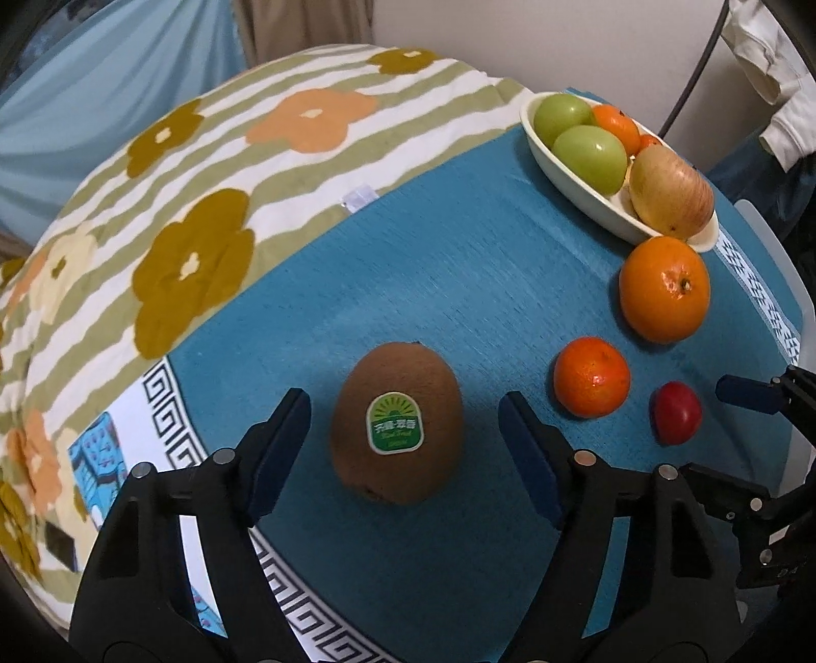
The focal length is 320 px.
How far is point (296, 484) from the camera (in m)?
0.118
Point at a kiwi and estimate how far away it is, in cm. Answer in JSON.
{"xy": [398, 436], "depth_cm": 9.5}
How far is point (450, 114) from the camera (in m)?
0.550
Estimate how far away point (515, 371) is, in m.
0.143
